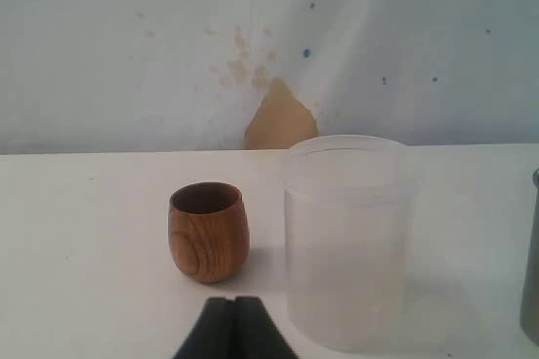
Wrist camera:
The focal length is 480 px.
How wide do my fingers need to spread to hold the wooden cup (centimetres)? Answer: approximately 7.2 centimetres
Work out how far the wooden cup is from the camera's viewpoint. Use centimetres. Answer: approximately 40.4 centimetres
